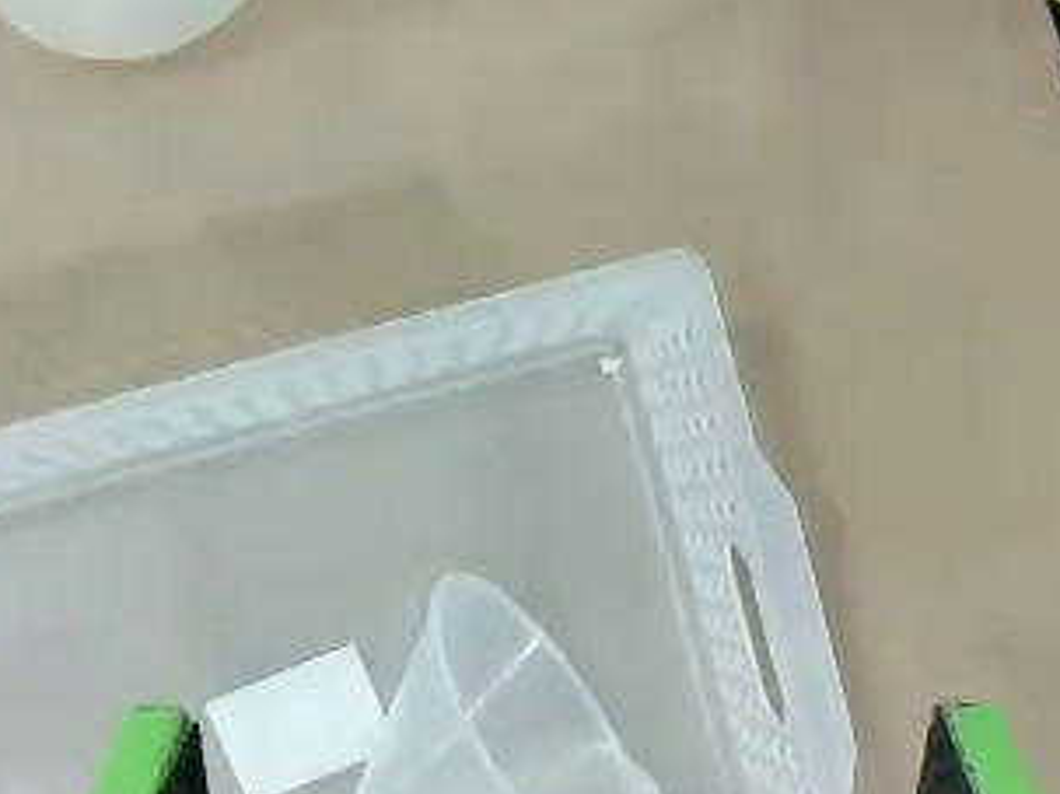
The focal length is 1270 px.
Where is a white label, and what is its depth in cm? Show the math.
Pixel: (299, 725)
Endpoints: (224, 758), (376, 694)
Size in pixels = sqrt((376 - 224)**2 + (758 - 694)**2) = 165 px
Real size ~ 5.2 cm
Depth = focal length * real size / size in pixels = 1270 * 5.2 / 165 = 40.0 cm
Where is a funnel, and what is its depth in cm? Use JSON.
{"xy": [502, 778], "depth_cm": 38.7}
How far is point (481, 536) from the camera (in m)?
0.391
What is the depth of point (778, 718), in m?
0.351
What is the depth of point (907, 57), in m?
0.416
